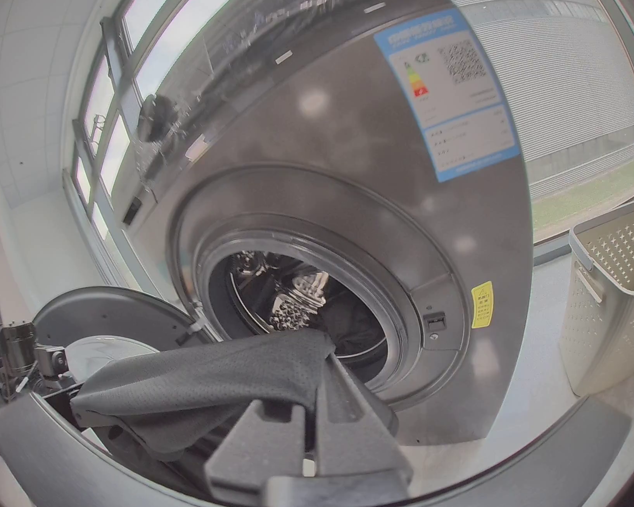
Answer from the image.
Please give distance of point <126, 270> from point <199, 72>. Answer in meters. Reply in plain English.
Straight-line distance, point <126, 270> to point <199, 72>: 2.977m.
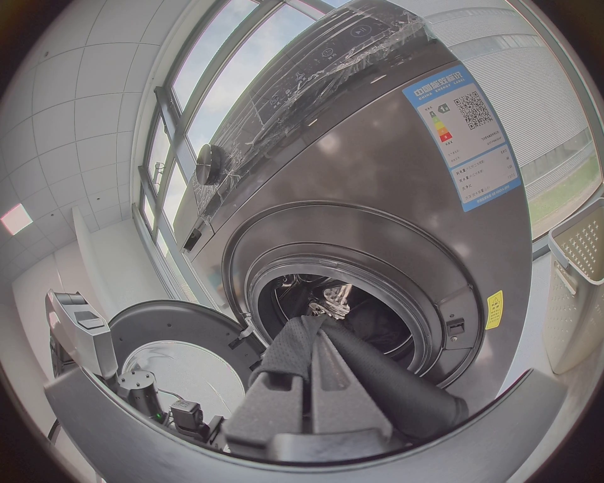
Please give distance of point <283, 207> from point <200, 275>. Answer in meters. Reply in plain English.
Straight-line distance, point <283, 207> to point <200, 275>: 0.340m.
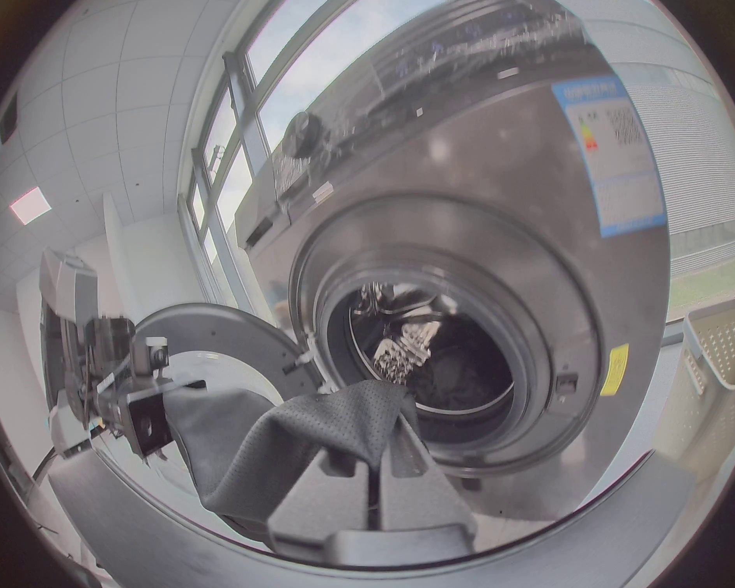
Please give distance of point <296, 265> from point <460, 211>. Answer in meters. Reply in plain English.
Straight-line distance, point <296, 265> to point <460, 211>: 0.242m.
